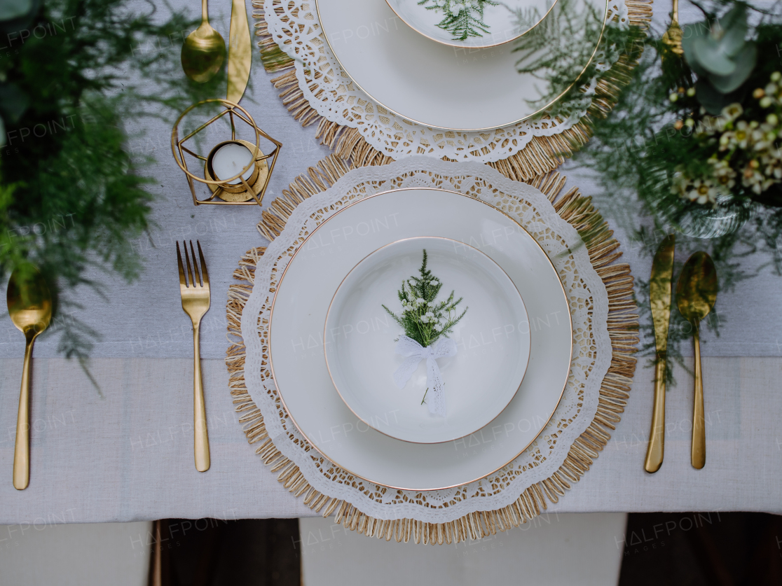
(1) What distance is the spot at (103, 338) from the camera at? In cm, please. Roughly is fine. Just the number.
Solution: 57
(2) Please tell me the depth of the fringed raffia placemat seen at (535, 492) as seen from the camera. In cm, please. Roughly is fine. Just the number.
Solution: 57
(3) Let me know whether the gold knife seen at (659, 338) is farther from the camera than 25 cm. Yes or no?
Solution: yes
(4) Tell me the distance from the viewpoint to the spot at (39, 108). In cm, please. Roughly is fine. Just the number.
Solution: 48
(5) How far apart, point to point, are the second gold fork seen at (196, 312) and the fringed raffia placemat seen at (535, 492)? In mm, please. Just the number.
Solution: 353
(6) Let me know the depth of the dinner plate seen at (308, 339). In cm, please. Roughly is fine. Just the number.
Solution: 55
